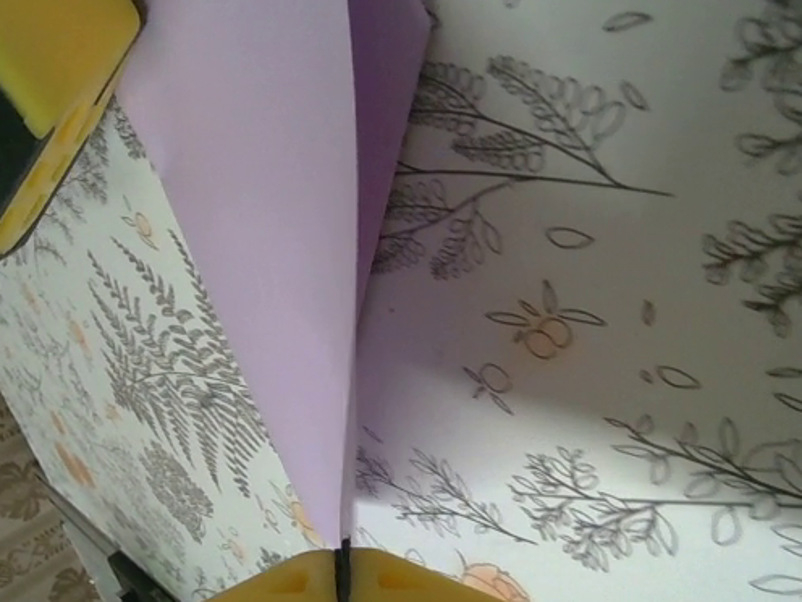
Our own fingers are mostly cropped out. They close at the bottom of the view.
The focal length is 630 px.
[INFO] the lilac paper at x=238, y=88 forward distance from tips along the tool axis: 6.2 cm
[INFO] gripper-frame up/down to the lilac paper at x=238, y=88: up: 6.4 cm
[INFO] L/R of the lilac paper at x=238, y=88 w.r.t. gripper: left
